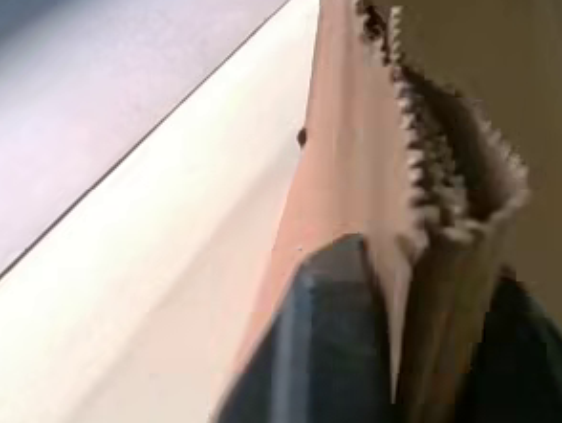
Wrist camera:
Prompt: Need to know the nearer one: pixel x=56, y=291 or pixel x=436, y=370.
Options: pixel x=56, y=291 | pixel x=436, y=370
Response: pixel x=436, y=370

Prompt: Does pixel x=27, y=127 sit beyond the 10 cm mark from the camera?
Options: No | Yes
Response: Yes

Prompt: What distance is pixel x=452, y=125 from the camera at?
Options: 7.2 cm | 5.0 cm | 3.5 cm
Response: 7.2 cm

Prompt: Estimate the distance between the camera and pixel x=155, y=228.
Options: 27.4 cm | 70.8 cm | 44.1 cm | 113.8 cm
Response: 27.4 cm

Prompt: what depth is pixel x=192, y=194 at
Options: 14.3 cm | 7.0 cm | 3.5 cm | 29.0 cm
Response: 29.0 cm

Prompt: Please tell me the depth of pixel x=2, y=67 as seen from the camera.
Options: 24.5 cm | 15.8 cm | 38.0 cm | 10.2 cm
Response: 38.0 cm

Prompt: What is the direct line distance between pixel x=2, y=67 and pixel x=452, y=125?
Options: 34.8 cm | 20.6 cm | 99.9 cm | 59.0 cm
Response: 34.8 cm

